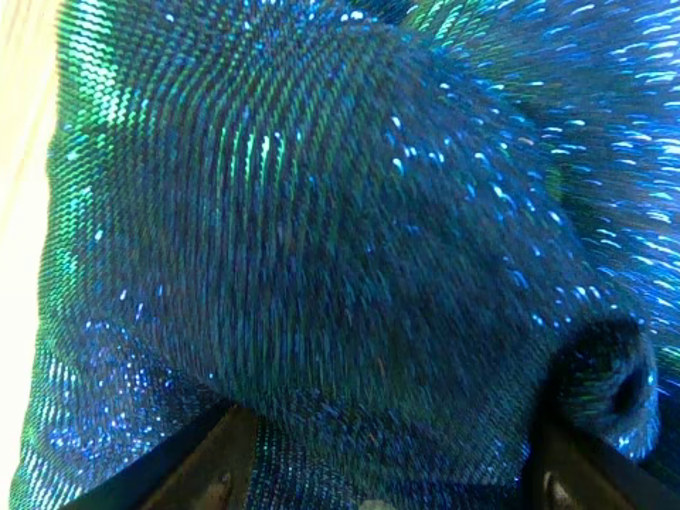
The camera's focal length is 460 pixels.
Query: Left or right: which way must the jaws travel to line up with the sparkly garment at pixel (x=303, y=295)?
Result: From what I can see, left.
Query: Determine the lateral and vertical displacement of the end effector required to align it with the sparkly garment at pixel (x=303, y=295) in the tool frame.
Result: It's 0.015 m left and 0.027 m up.
